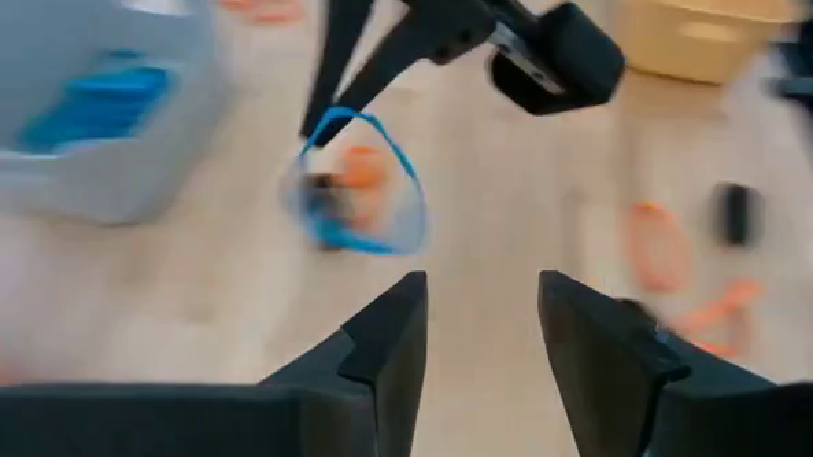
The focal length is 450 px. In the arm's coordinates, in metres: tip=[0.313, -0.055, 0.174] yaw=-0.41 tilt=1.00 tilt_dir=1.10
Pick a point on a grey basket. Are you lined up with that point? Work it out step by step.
Grey basket: at (107, 181)
Going straight down, the gripper lands at: (433, 443)
Error right in the picture ~ -0.215 m
Error up in the picture ~ 0.141 m
Picture right, in the arm's axes = (cos(yaw), sin(yaw)) = (cos(-0.41), sin(-0.41)) = (0.917, -0.399)
Picture up, in the arm's axes = (-sin(yaw), cos(yaw)) = (0.399, 0.917)
Move = error right * picture right + error up * picture up = -0.215 * (0.917, -0.399) + 0.141 * (0.399, 0.917) = (-0.141, 0.215) m
Target = tip + move = (0.313, -0.055) + (-0.141, 0.215) = (0.172, 0.160) m
Distance to move = sqrt((-0.141)**2 + 0.215**2) = 0.257 m
Lined up (within 0.02 m)? 0.257 >= 0.02, so no
